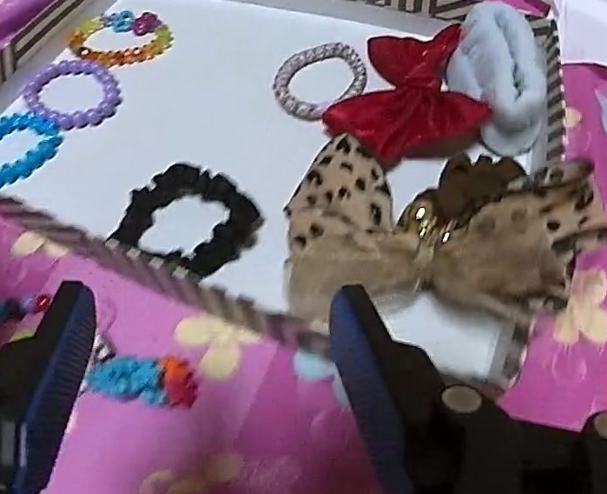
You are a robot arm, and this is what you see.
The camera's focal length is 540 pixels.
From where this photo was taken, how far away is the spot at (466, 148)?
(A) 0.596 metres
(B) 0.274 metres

B

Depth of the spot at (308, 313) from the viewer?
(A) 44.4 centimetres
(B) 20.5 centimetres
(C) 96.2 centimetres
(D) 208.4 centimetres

B

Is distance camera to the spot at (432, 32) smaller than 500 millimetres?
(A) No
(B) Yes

B

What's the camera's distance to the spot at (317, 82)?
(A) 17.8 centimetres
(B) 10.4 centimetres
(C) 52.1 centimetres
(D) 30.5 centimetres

D

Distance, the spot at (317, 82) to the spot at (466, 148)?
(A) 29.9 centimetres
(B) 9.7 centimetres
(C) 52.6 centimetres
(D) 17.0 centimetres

B

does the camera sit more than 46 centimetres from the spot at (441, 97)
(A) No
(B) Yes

A

